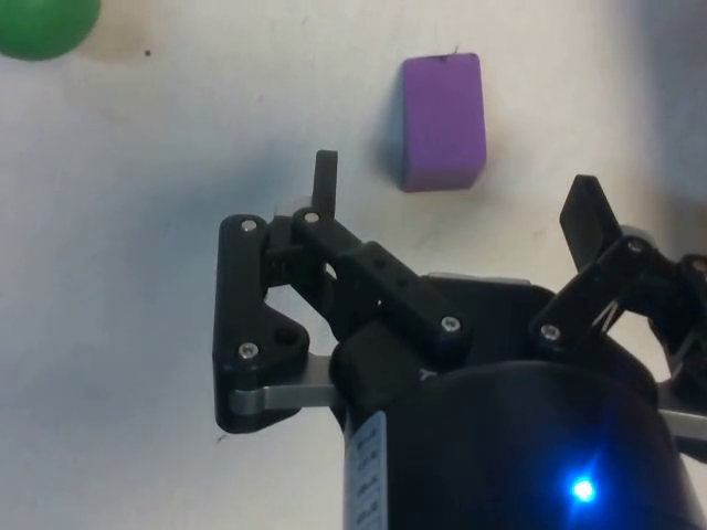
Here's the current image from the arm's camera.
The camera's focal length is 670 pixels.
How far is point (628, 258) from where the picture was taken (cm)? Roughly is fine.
16 cm
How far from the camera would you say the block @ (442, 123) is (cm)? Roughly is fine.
25 cm
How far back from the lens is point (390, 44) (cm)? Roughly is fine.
25 cm
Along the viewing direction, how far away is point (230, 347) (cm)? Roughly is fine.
14 cm
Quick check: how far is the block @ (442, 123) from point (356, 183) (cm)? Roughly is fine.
5 cm
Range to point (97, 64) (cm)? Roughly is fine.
25 cm
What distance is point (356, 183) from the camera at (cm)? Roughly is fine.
28 cm
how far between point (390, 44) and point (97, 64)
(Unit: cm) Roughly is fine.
11 cm
